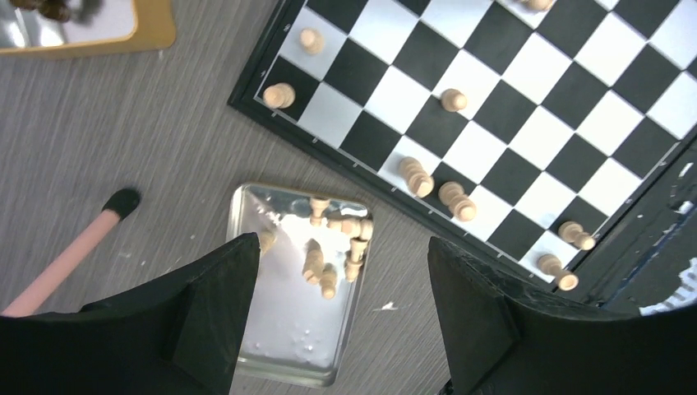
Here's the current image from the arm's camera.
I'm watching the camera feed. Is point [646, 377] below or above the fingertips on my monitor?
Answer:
In the photo, point [646, 377] is below the fingertips.
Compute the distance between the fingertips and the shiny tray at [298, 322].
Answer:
Close to 22.0 cm.
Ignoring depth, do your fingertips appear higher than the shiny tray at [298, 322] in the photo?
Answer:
Yes.
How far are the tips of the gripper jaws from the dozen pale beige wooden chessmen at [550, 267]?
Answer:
About 21.8 cm from the dozen pale beige wooden chessmen at [550, 267].
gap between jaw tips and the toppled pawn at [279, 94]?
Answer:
approx 12.4 cm
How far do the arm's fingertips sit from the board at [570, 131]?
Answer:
It measures 21.4 cm.
